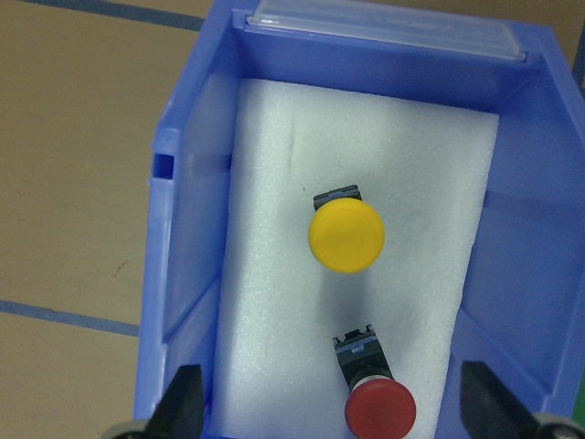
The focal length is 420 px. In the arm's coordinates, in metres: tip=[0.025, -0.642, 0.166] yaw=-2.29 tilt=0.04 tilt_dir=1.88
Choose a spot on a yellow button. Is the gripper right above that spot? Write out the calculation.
Yellow button: pixel (345, 229)
Where the gripper would land: (318, 282)
Error right in the picture: about 0.012 m
Error up in the picture: about 0.046 m
Picture right, in the arm's axes = (cos(yaw), sin(yaw)) = (cos(-2.29), sin(-2.29)) = (-0.659, -0.752)
Picture up, in the arm's axes = (-sin(yaw), cos(yaw)) = (0.752, -0.659)
Move = error right * picture right + error up * picture up = 0.012 * (-0.659, -0.752) + 0.046 * (0.752, -0.659) = (0.027, -0.039) m
New position = tip + move = (0.025, -0.642) + (0.027, -0.039) = (0.052, -0.681) m
Distance to move = sqrt(0.027^2 + (-0.039)^2) = 0.047 m
Lined up (within 0.02 m)? 0.047 >= 0.02, so no
